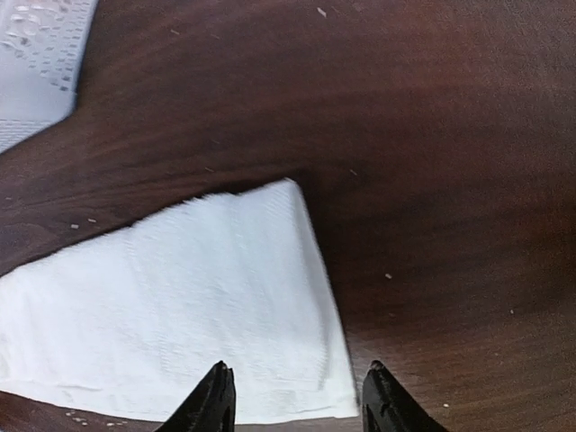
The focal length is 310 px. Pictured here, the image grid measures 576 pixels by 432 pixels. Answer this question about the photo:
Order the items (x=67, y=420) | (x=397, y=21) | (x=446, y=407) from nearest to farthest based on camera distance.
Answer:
(x=446, y=407) → (x=397, y=21) → (x=67, y=420)

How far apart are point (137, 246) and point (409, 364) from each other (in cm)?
16.9

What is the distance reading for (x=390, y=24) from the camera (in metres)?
0.155

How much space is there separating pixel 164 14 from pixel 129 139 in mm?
106

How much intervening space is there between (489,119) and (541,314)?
11.5cm

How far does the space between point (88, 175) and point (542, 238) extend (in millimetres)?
298

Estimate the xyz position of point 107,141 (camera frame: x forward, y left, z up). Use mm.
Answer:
(188, 133, 52)

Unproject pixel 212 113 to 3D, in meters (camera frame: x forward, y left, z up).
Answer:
(0.172, 0.048, 0.060)

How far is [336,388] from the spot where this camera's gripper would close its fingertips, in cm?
6.7

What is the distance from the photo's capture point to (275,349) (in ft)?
0.494

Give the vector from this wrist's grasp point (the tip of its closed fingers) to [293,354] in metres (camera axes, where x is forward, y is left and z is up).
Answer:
(0.056, 0.001, -0.018)

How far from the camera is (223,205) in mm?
160

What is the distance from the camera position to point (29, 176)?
0.209m

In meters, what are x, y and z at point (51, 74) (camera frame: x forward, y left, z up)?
(0.159, 0.177, 0.103)

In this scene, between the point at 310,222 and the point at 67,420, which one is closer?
the point at 310,222

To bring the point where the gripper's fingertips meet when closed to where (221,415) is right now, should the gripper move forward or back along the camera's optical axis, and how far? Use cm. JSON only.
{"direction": "back", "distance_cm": 1.9}

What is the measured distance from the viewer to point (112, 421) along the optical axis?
17.3 centimetres

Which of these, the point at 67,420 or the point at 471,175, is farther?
the point at 67,420

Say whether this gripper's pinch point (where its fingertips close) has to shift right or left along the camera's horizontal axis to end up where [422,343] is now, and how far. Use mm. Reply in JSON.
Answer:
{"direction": "right", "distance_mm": 66}

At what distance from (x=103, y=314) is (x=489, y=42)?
0.309 m

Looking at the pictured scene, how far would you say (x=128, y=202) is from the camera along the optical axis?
180 millimetres

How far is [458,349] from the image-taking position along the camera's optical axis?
0.135 meters

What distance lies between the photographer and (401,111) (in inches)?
5.93

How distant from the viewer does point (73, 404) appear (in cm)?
18.0

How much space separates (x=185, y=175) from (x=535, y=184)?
0.203 meters

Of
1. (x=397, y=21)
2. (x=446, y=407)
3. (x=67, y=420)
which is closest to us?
(x=446, y=407)
